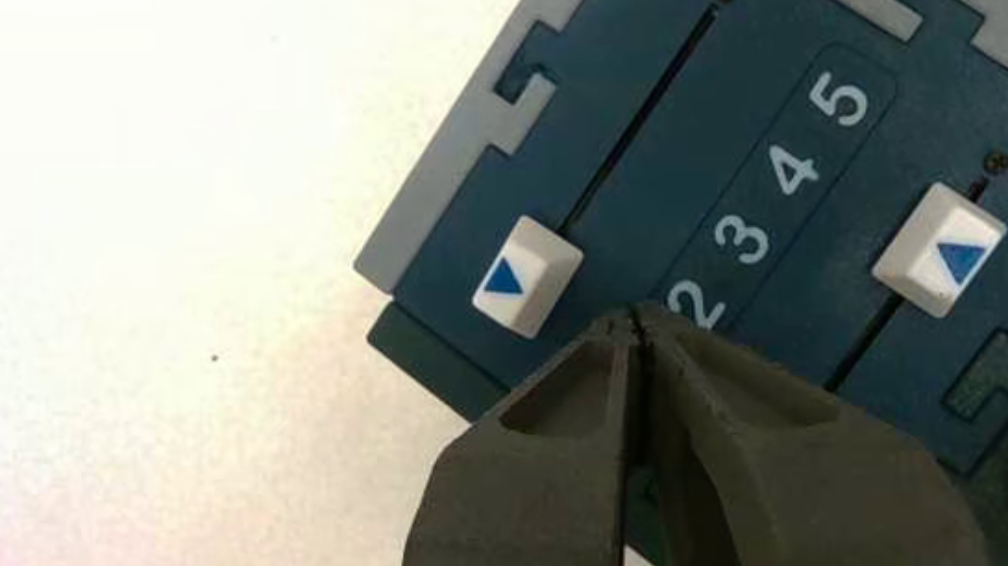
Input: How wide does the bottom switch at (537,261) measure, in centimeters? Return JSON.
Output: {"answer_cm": 1.4}
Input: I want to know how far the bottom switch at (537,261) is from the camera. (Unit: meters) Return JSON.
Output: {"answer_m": 0.143}
